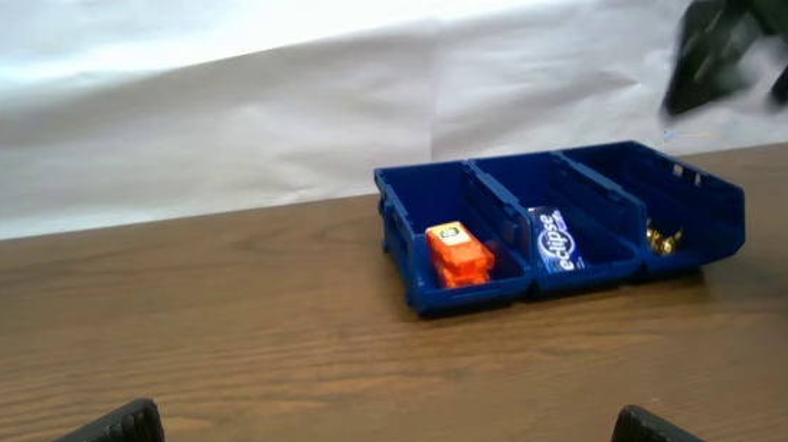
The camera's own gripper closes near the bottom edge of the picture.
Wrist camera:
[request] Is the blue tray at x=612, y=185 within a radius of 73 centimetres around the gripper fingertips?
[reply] yes
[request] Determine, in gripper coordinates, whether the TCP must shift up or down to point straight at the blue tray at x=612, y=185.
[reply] down
